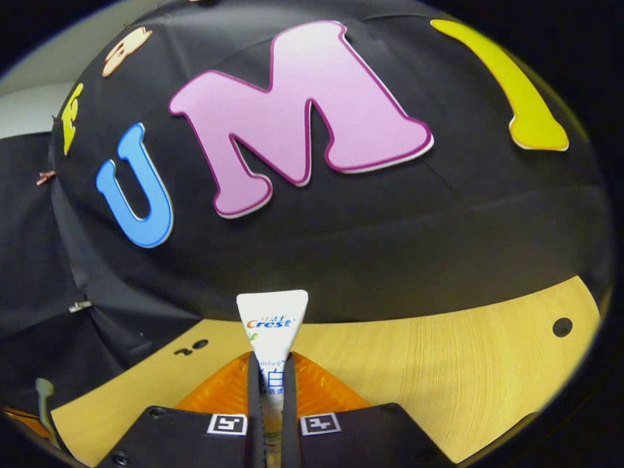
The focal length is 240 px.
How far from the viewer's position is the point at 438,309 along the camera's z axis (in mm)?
361

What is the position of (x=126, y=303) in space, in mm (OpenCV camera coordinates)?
(-672, 287, 615)

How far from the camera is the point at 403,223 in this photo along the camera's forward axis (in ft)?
1.026

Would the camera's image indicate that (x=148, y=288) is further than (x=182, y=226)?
Yes

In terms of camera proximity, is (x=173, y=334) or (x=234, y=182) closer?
(x=234, y=182)

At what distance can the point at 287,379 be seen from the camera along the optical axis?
3.70 inches

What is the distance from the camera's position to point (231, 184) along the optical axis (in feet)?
1.155

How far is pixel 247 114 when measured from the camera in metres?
0.293

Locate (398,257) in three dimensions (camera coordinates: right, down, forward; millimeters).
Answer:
(135, 39, 339)

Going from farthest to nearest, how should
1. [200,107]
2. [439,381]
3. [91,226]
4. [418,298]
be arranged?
1. [91,226]
2. [418,298]
3. [200,107]
4. [439,381]

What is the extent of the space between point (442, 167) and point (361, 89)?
0.499 ft

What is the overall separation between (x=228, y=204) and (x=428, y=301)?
0.399 m

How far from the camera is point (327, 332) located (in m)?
0.446

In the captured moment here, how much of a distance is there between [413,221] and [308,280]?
0.707ft

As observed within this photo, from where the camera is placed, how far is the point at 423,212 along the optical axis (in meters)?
0.297

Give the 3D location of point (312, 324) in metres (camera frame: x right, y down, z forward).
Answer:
(0.006, 0.230, 0.490)

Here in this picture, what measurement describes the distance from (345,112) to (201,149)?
0.786ft

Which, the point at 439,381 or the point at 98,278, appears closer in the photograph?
the point at 439,381

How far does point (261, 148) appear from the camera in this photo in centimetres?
31.3

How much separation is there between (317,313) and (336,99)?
0.432 metres

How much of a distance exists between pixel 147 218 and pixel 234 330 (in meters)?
0.412

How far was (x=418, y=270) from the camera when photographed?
13.38 inches

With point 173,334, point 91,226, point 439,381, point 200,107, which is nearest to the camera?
point 439,381
